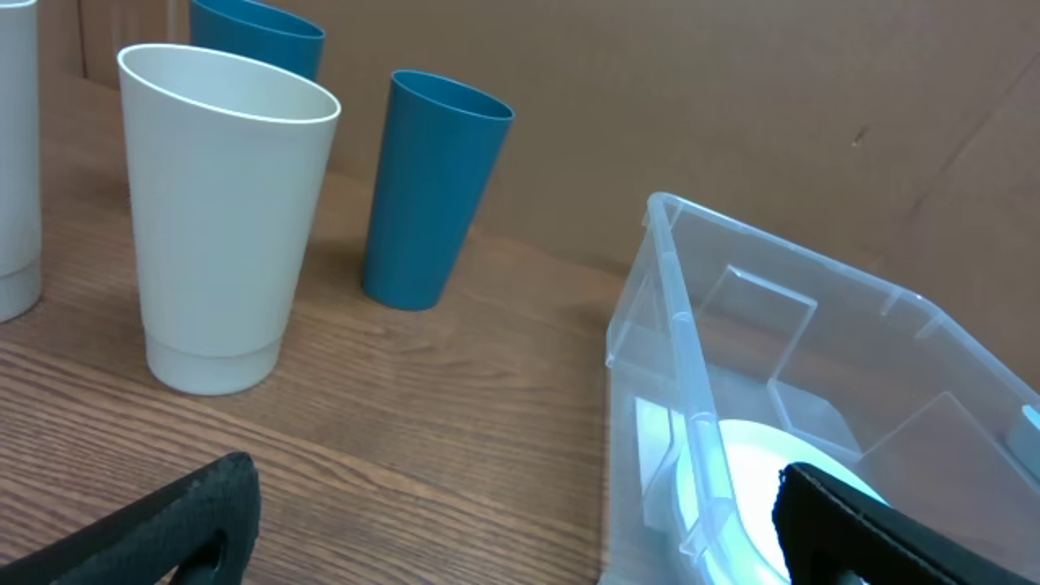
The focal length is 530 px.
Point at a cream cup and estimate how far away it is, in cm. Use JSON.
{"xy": [220, 212], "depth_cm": 22.5}
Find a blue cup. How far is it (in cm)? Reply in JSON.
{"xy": [426, 186], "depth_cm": 36.1}
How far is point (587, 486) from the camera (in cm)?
32.9
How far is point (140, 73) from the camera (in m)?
0.228
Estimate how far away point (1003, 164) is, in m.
0.532
